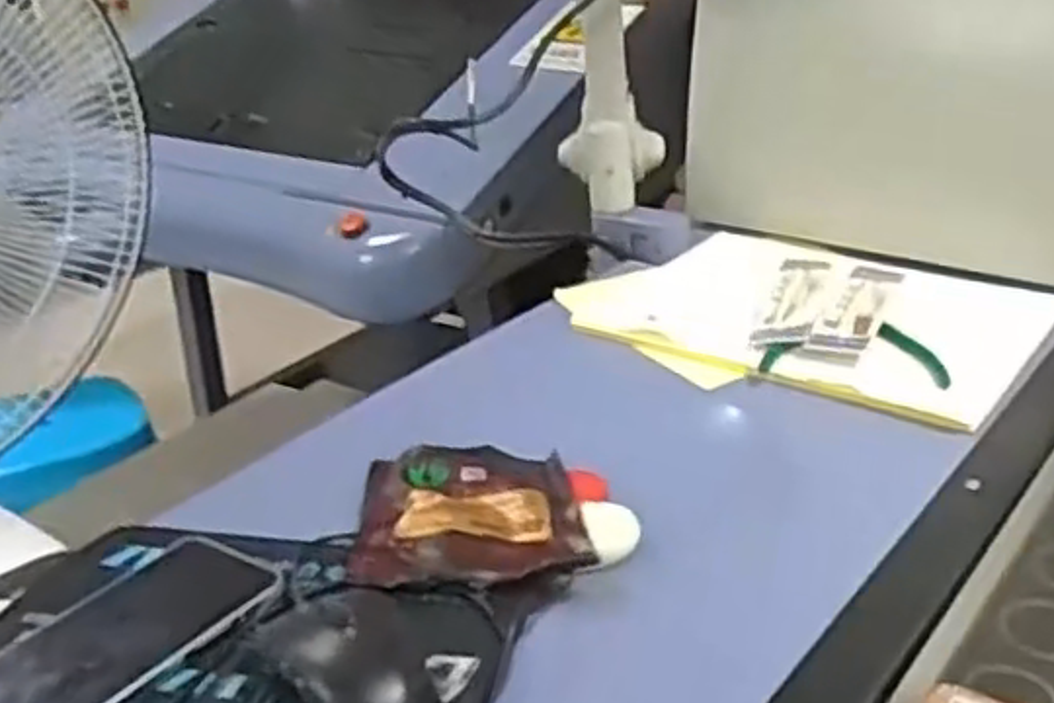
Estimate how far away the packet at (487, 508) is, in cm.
63.2
